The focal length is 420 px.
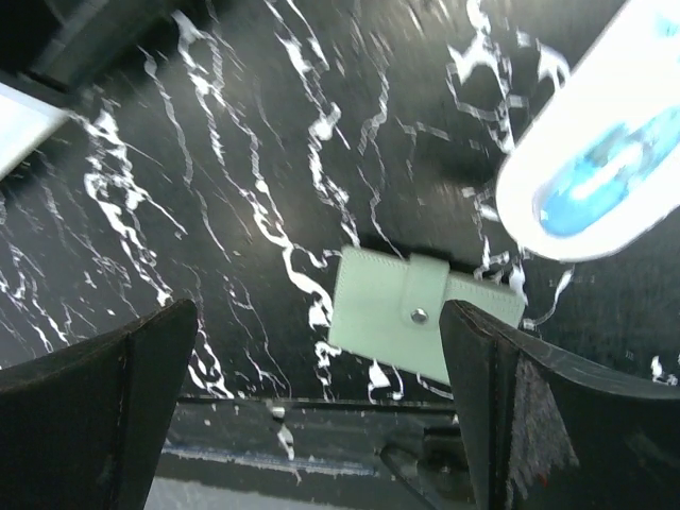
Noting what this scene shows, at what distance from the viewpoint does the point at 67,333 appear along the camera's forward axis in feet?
1.383

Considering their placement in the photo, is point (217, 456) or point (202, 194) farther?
point (217, 456)

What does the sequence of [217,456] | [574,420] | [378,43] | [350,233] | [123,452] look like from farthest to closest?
[217,456]
[350,233]
[378,43]
[123,452]
[574,420]

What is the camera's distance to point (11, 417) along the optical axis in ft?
0.206

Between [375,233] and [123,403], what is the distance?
0.578ft

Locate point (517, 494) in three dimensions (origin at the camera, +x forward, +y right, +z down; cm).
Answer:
(8.8, 3.8, 5.0)

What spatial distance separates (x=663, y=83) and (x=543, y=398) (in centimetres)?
16.4

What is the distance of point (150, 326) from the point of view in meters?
0.111

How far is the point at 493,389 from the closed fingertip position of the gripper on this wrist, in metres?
0.068

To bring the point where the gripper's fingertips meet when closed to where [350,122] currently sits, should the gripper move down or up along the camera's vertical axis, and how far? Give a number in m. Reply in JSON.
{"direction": "up", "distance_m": 0.090}

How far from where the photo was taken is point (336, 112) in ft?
0.740

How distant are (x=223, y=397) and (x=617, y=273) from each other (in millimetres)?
320

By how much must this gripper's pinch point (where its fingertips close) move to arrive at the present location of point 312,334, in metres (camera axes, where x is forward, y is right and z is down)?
(0.154, -0.012, 0.038)

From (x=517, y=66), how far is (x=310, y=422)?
0.975ft

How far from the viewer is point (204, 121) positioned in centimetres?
25.7

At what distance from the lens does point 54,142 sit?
0.310 meters

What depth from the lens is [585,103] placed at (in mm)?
182

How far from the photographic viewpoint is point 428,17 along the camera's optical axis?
7.51 inches

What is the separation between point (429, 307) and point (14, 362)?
521mm

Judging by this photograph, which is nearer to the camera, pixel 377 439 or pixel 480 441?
pixel 480 441

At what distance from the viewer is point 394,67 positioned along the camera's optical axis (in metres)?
0.205

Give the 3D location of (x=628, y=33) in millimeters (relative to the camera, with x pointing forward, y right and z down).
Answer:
(168, 117, -91)

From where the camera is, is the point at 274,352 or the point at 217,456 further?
the point at 217,456

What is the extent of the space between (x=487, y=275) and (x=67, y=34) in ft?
0.843

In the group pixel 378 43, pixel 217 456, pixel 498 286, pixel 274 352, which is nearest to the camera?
pixel 378 43

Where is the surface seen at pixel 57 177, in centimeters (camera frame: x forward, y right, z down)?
(32.6, -22.3, -6.4)

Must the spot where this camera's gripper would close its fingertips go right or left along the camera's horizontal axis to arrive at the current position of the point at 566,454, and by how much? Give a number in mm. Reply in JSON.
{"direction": "right", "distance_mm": 46}
